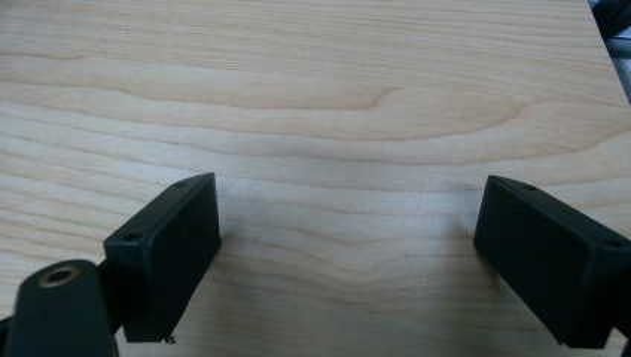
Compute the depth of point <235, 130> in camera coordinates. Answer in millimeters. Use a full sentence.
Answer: The distance from the camera to point <235, 130> is 122 mm.
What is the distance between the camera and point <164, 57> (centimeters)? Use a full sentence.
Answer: From the lens, point <164, 57> is about 14.0 cm away.
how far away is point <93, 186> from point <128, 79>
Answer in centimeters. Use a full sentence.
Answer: The segment joining point <128, 79> and point <93, 186> has a length of 4.9 cm.
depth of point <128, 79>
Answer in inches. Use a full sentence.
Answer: Measured from the camera, point <128, 79> is 5.3 in away.
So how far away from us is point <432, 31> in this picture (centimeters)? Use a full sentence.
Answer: From where the picture was taken, point <432, 31> is about 14.5 cm away.
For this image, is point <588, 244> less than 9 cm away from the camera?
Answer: Yes.
